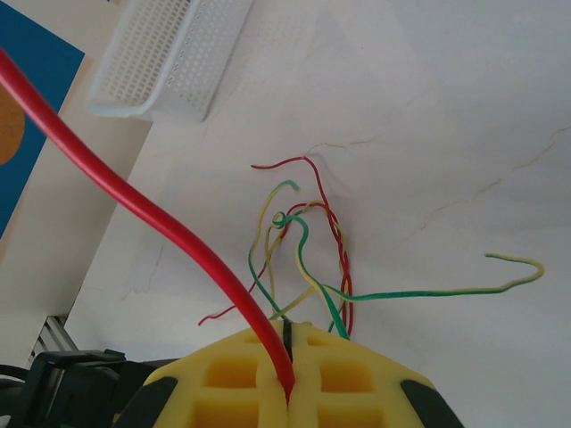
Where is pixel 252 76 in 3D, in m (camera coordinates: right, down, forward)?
(-0.047, -0.204, 0.517)

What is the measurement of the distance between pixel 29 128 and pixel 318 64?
1.668ft

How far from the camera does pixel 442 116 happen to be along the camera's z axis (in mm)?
319

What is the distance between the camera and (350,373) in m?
0.07

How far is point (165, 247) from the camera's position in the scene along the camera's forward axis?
0.52 meters

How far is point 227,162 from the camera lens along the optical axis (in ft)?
1.61

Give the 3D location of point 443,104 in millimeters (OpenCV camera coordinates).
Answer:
(148, -101, 322)

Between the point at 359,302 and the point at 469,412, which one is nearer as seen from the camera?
the point at 469,412

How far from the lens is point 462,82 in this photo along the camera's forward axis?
0.32 m

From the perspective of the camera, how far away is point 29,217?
2.048ft

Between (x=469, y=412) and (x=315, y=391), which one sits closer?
(x=315, y=391)

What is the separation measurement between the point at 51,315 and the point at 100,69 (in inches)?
18.98

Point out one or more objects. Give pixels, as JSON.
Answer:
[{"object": "red cable", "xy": [135, 204]}]

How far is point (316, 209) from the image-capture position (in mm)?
373

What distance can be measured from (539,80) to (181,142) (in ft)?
1.57

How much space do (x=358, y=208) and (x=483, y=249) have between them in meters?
0.12

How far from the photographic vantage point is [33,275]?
64.8 cm

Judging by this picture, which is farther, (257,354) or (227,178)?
(227,178)
